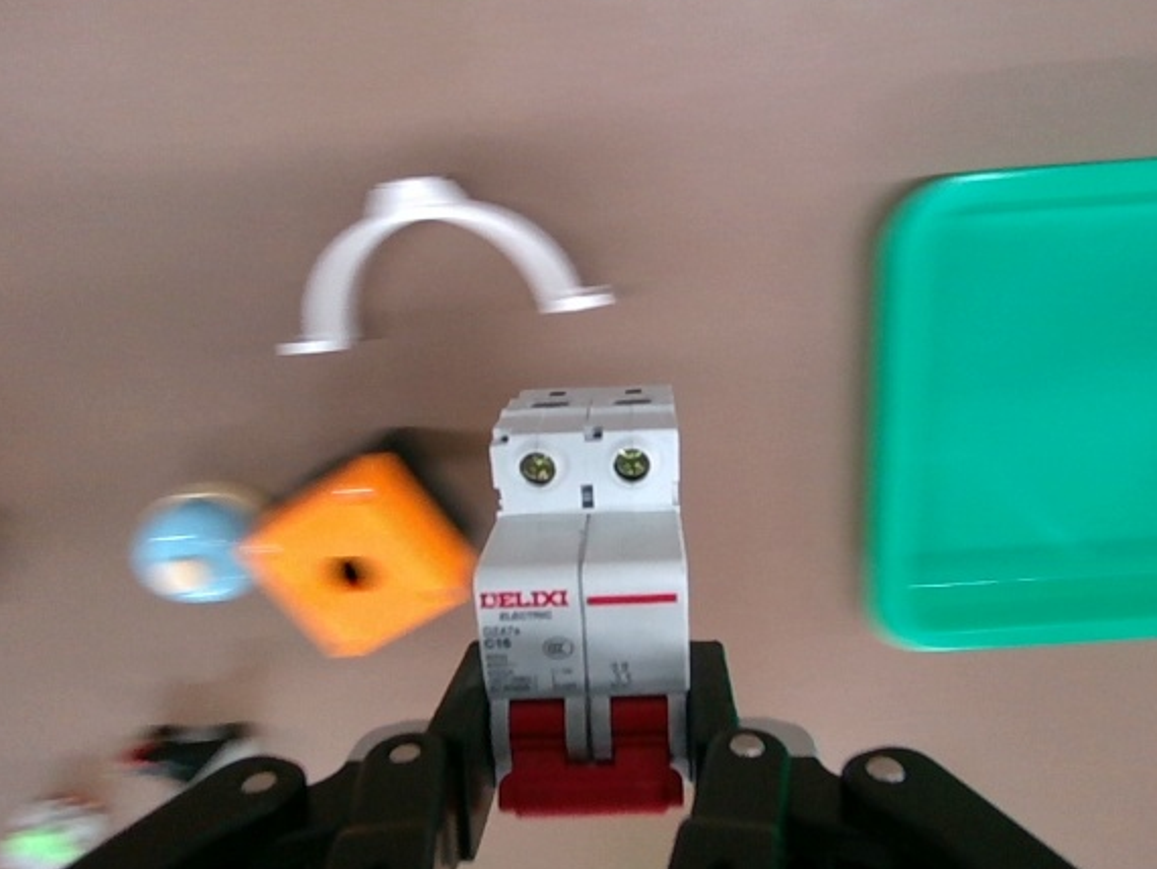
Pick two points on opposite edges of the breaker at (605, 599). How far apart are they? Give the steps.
Actual size ≈ 3.6 cm
Edge pixels: (475, 604), (686, 597)
Size in pixels = sqrt((686 - 475)^2 + (604 - 597)^2) = 211 px
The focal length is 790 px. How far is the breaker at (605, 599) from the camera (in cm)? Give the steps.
Distance = focal length * actual size / size in pixels = 790 * 3.6 / 211 = 13.5 cm
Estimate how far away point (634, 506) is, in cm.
15.6
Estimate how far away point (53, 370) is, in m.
0.403
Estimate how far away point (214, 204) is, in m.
0.372
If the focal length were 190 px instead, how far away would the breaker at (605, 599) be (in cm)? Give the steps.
Distance = focal length * actual size / size in pixels = 190 * 3.6 / 211 = 3.2 cm
